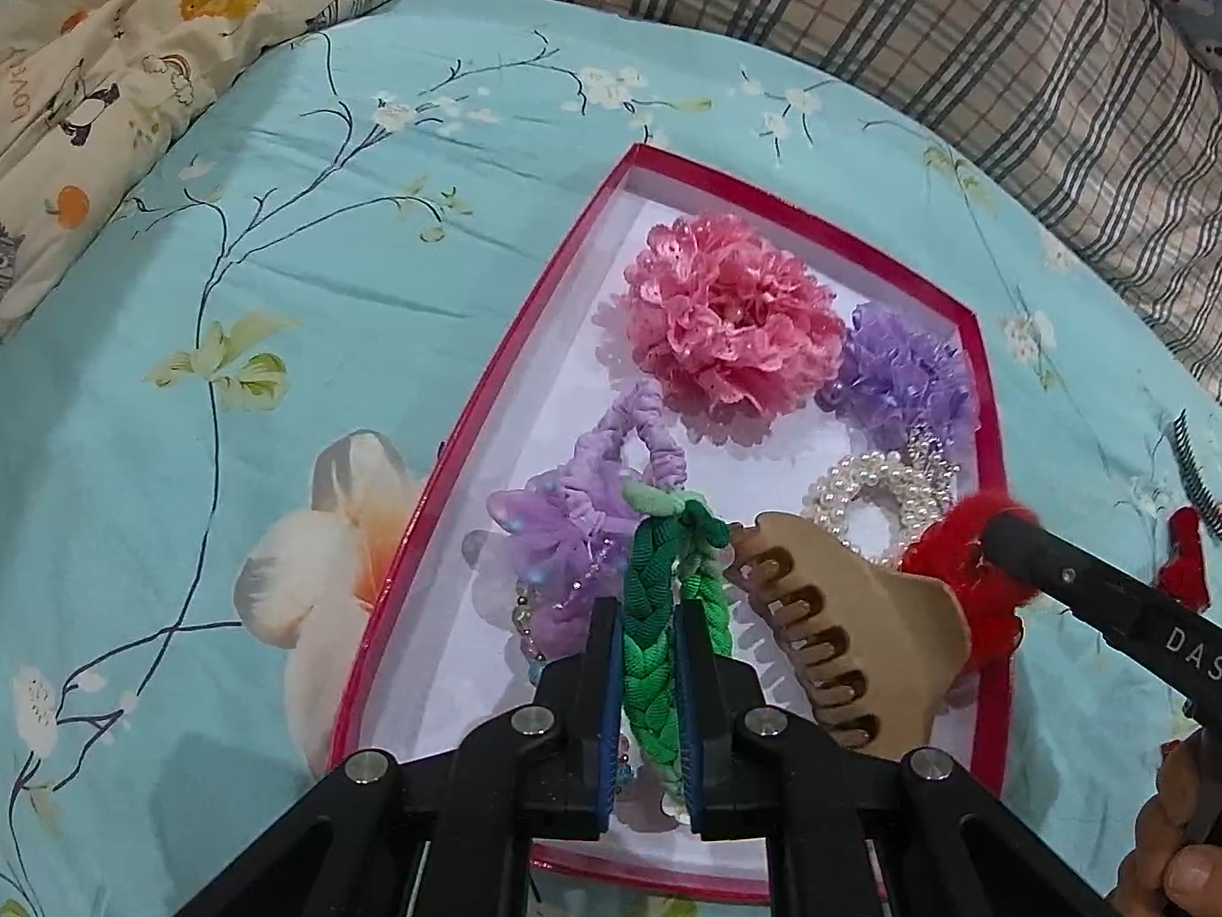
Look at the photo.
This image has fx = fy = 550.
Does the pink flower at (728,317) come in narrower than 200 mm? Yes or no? yes
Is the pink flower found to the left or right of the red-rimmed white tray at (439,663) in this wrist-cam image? right
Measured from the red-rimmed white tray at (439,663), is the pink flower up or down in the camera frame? up
